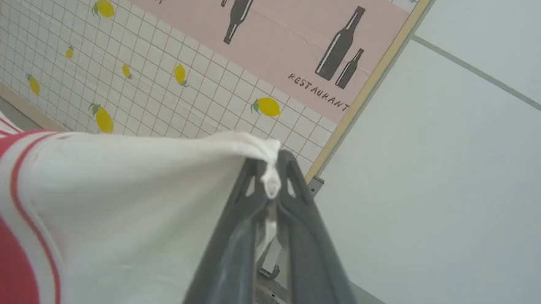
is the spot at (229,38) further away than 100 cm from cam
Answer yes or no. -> no
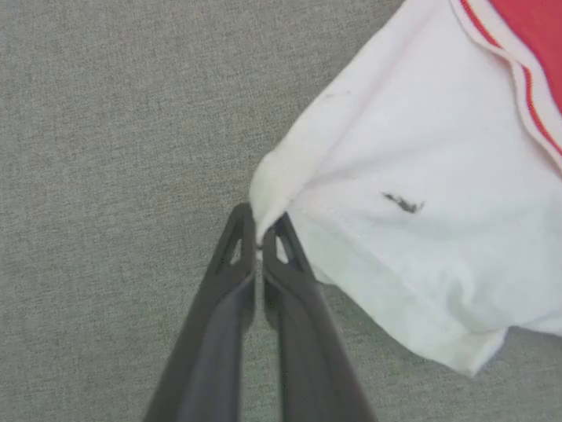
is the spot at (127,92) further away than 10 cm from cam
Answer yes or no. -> yes
